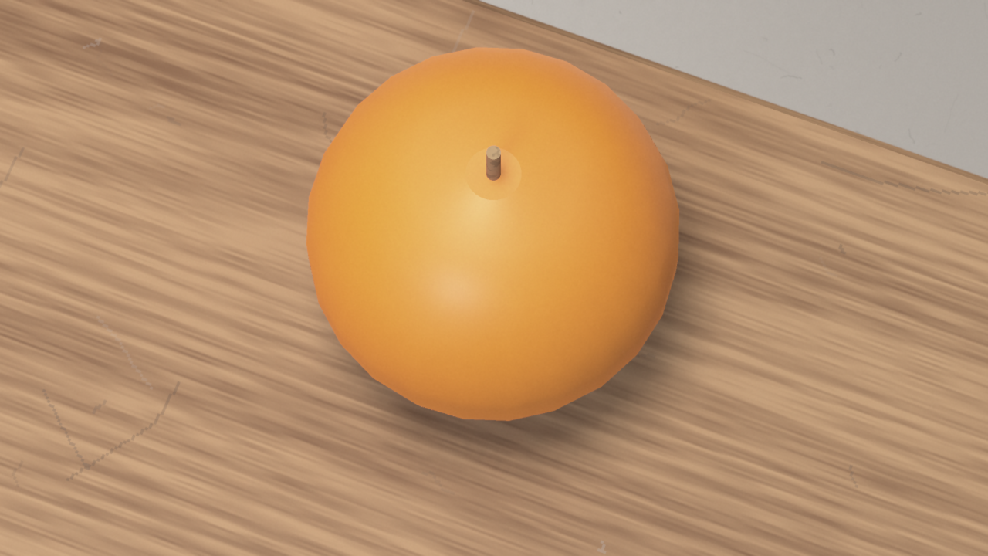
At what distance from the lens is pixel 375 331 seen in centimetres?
58.1

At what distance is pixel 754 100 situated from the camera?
25.33 inches

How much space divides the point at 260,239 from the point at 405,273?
6.8cm

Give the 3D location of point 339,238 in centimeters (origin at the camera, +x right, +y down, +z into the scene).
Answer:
(-2.7, -0.7, 58.1)

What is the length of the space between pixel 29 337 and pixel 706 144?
0.133 metres

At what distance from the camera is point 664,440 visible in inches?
24.44

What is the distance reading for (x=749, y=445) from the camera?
62.0 centimetres

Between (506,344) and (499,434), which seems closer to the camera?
(506,344)

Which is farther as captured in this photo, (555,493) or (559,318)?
(555,493)

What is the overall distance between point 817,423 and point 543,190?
8.3cm

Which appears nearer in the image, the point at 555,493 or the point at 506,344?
the point at 506,344

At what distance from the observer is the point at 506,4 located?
4.304ft

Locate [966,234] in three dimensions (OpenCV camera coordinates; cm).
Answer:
(8.9, -0.8, 63.4)

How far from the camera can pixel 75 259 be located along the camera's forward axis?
632mm

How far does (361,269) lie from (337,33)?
0.273ft

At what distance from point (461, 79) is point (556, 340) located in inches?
1.91

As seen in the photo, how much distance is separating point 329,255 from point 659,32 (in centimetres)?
73.5

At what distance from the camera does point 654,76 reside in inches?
25.36

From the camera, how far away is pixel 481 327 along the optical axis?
1.879ft

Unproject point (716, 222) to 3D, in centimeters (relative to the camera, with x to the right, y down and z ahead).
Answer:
(4.2, -1.1, 63.5)

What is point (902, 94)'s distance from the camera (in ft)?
4.265
